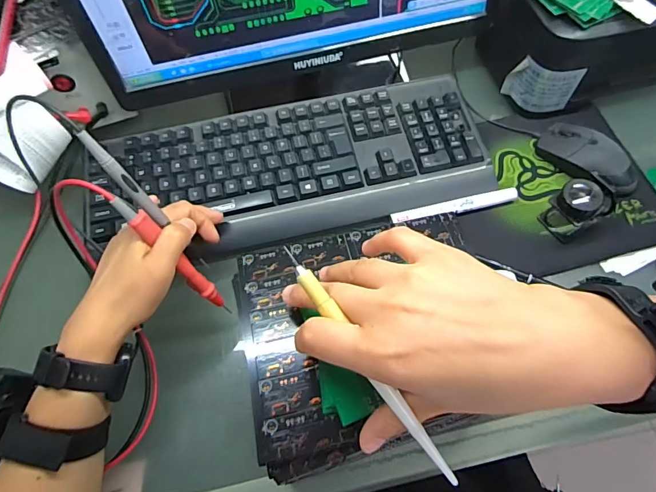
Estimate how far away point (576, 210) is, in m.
0.41
